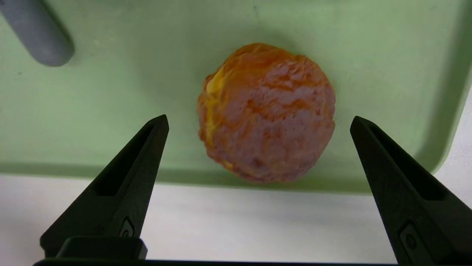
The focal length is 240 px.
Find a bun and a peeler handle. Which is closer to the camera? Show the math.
Bun: at (267, 111), depth ≈ 10.7 cm
Peeler handle: at (36, 36), depth ≈ 14.4 cm
Comparison: 10.7 < 14.4
Closer: bun
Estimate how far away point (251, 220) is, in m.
0.20
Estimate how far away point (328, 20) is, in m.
0.13
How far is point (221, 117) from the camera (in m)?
0.11
